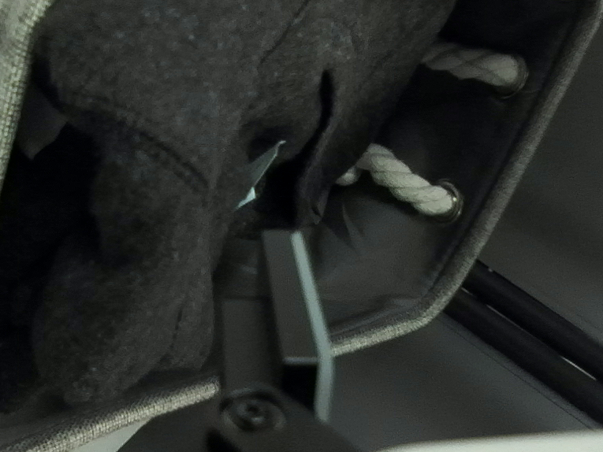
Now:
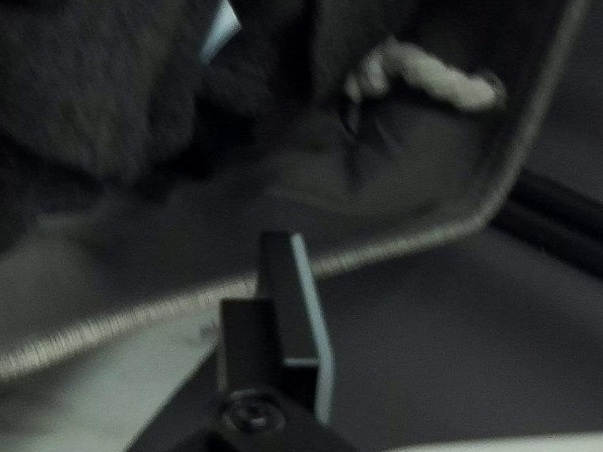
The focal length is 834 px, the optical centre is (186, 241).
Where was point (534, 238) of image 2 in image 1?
[476, 317]
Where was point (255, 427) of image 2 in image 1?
on the gripper
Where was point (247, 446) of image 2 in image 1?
on the gripper
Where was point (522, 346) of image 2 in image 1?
[457, 420]
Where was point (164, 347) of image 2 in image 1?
hidden
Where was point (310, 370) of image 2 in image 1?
on the gripper
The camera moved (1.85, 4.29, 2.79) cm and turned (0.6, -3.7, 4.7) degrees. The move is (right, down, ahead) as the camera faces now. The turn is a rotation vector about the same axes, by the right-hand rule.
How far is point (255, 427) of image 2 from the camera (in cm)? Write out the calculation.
Same point in image 1: it moves with the camera, so can't triangulate
Depth by eye: about 10.3 cm
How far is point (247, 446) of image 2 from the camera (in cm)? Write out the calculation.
Same point in image 1: it moves with the camera, so can't triangulate
Depth by eye: about 9.9 cm
